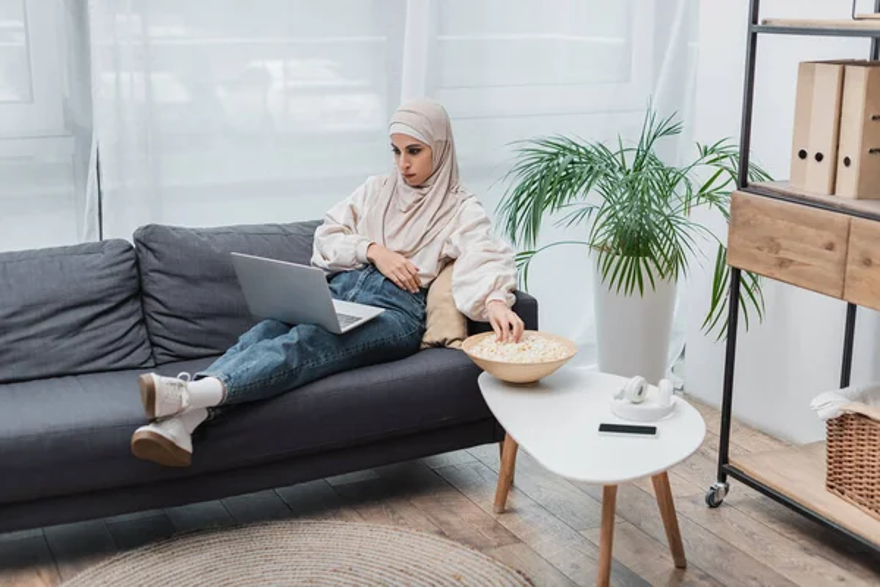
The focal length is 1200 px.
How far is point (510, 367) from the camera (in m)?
2.848
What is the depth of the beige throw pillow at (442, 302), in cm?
323.4
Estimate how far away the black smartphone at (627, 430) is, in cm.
258.4
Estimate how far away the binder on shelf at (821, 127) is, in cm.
286.1
